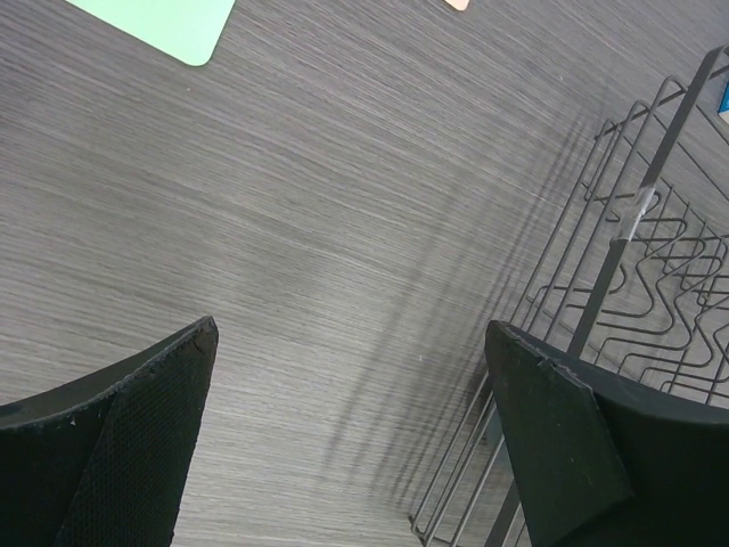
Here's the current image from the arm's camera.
**Give me the range from the camera to pixel x=562, y=32.
A) 27.0 inches
B) 14.8 inches**
B

**Is pixel x=80, y=153 nearer to the camera than pixel x=324, y=122, or the other way round?
A) pixel x=324, y=122
B) pixel x=80, y=153**
B

**What's the camera depth reading for pixel x=444, y=482?
A) 13.7 inches
B) 25.8 inches
C) 48.7 inches
D) 7.3 inches**
A

**Determine the distance from pixel x=80, y=153 to pixel x=303, y=81.
A) 2.7 inches
B) 5.5 inches**
B

**I need the depth offset of pixel x=467, y=358 relative to pixel x=164, y=344, please.
A) 9.1 inches
B) 13.1 inches**
A

**Estimate depth: pixel x=303, y=81.
A) 11.5 inches
B) 7.7 inches**
A

**I want to know how far pixel x=324, y=122 is from pixel x=562, y=32.
A) 9.2 inches
B) 19.5 inches
C) 6.3 inches
D) 13.4 inches**
A

**Can you measure pixel x=444, y=482 to pixel x=164, y=344?
A) 11.5 inches
B) 4.4 inches
C) 2.7 inches
D) 7.1 inches**
A

